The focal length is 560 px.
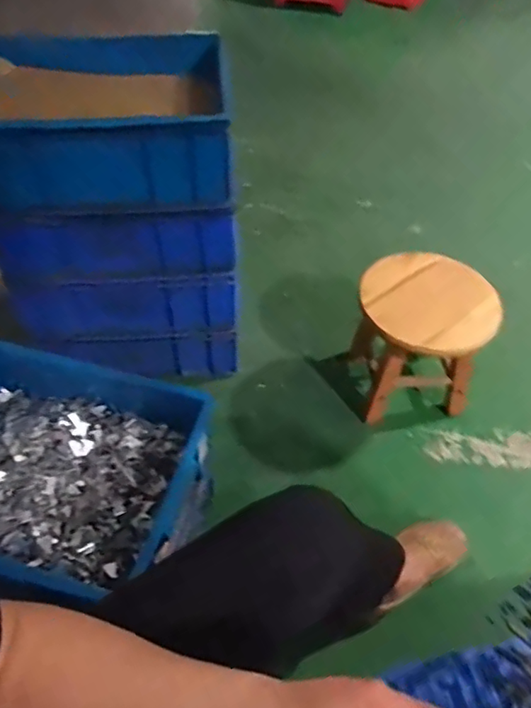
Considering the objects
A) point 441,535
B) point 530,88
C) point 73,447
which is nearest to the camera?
point 73,447

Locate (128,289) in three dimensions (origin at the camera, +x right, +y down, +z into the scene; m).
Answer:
(-0.245, -0.114, 1.007)

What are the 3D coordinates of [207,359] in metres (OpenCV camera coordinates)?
(-0.116, 0.011, 1.123)

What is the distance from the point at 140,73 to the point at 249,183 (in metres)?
0.511

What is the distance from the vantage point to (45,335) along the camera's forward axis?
1.120 metres

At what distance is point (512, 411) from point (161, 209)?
1.327 m

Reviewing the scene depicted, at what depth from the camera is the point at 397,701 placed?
0.342 metres

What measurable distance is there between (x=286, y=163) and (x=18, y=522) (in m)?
1.051

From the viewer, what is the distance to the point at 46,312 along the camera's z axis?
107.5 centimetres

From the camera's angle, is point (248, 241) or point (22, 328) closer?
point (22, 328)

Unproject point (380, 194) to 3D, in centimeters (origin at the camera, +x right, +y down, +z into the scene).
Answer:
(29.9, -41.5, 146.5)

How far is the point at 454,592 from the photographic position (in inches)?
38.13

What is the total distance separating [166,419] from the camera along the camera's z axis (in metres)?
0.860

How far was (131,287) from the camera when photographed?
3.289ft

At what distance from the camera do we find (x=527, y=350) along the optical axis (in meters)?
1.674

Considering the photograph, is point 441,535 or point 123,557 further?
point 441,535

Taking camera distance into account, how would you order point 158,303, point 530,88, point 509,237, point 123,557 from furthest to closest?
point 509,237, point 530,88, point 158,303, point 123,557

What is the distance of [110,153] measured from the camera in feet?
2.640

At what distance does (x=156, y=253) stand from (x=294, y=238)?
0.703 metres

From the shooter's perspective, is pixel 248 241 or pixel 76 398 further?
pixel 248 241

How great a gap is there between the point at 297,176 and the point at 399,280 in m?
0.557

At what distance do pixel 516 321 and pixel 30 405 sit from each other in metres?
1.351

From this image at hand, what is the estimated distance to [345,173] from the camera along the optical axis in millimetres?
1439
